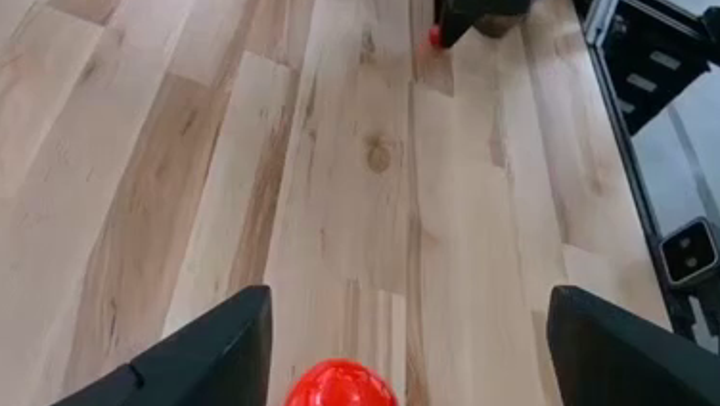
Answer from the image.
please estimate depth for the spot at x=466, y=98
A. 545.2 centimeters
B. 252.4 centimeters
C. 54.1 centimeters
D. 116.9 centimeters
C.
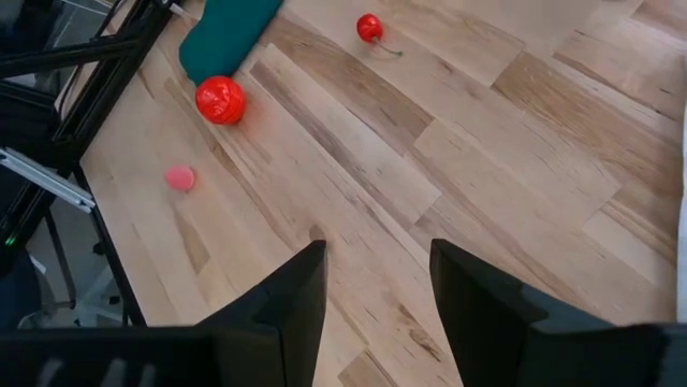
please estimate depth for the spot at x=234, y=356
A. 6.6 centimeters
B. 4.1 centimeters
B.
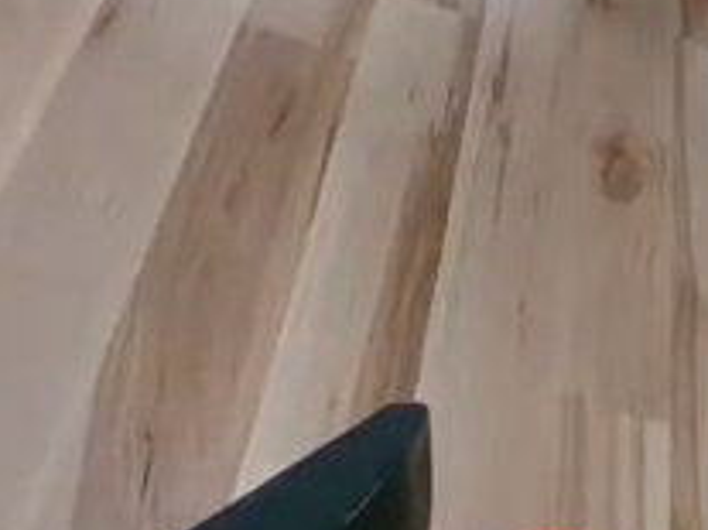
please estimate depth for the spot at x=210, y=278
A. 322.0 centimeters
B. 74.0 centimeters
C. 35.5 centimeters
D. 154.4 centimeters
C.
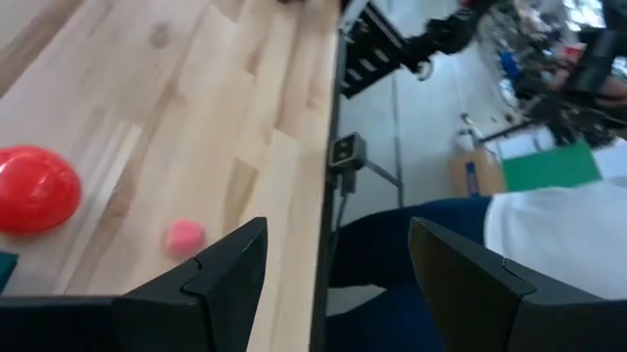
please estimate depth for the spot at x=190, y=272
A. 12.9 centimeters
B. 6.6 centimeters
B.
